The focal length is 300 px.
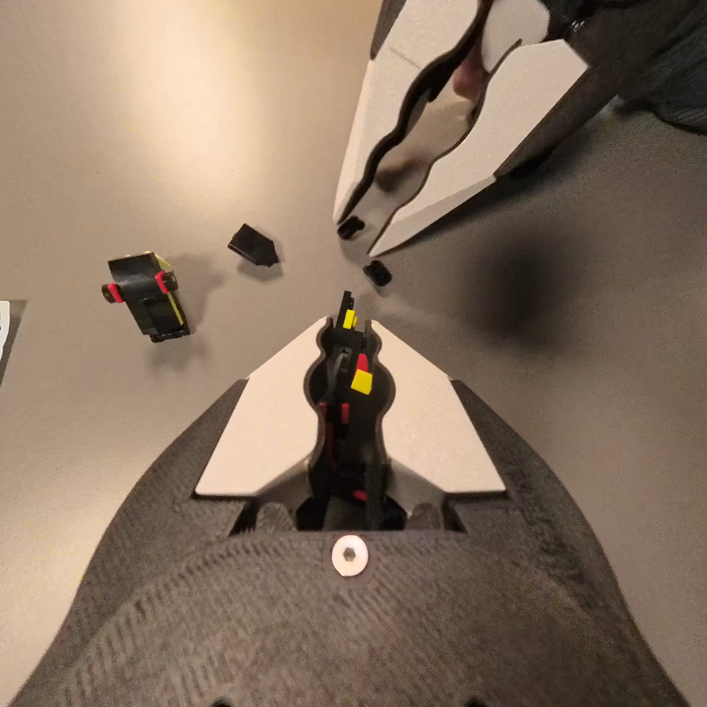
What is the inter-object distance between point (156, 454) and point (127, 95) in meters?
0.190

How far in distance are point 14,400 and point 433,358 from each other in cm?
19.3

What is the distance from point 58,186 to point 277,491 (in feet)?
0.624

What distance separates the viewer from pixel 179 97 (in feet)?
0.541

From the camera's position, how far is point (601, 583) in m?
0.050

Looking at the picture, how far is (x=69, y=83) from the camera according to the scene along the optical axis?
0.515 ft

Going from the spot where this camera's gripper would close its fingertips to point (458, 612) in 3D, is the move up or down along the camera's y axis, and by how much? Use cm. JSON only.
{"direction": "down", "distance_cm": 5.4}

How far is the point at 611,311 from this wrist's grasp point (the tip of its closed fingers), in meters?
0.160

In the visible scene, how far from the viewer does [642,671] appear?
0.042 metres

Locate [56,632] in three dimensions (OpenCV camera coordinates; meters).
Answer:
(-0.117, 0.110, 0.117)

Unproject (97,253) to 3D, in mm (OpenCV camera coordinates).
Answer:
(-125, -49, 144)

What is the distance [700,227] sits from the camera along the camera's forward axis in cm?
20.2

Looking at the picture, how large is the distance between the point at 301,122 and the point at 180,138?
6.7cm

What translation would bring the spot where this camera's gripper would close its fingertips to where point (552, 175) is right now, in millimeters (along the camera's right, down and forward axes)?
(129, -101, 41)

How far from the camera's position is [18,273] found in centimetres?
13.7

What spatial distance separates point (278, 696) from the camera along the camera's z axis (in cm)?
3.7

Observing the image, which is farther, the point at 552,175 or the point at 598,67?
the point at 552,175

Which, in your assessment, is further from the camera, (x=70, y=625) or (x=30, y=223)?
(x=30, y=223)

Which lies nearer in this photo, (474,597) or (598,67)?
(474,597)

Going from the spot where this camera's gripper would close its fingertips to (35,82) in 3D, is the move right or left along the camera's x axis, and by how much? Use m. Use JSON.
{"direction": "left", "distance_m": 0.166}

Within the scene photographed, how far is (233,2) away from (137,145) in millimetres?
115

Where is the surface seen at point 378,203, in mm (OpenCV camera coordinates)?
(14, -86, 171)

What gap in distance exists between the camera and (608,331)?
178mm

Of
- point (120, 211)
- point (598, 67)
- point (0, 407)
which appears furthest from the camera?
point (120, 211)

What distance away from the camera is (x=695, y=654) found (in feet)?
0.490

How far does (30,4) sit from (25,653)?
31.3cm

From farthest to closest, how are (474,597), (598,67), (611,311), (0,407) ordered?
(611,311), (0,407), (598,67), (474,597)
